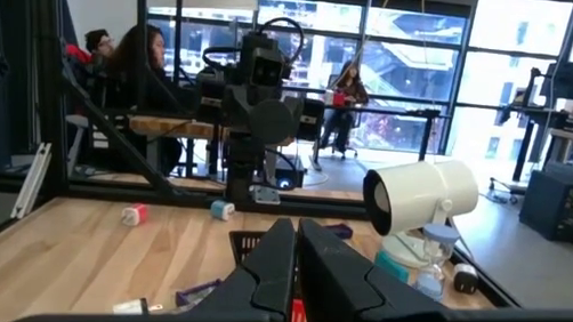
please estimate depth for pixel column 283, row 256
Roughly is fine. approx. 8 centimeters
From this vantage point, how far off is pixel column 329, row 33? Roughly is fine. approx. 409 centimeters
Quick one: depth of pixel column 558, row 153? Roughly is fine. approx. 330 centimeters
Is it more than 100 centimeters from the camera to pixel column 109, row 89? yes
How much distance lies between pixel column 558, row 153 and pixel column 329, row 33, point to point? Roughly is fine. approx. 242 centimeters
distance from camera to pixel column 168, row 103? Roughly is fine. approx. 177 centimeters
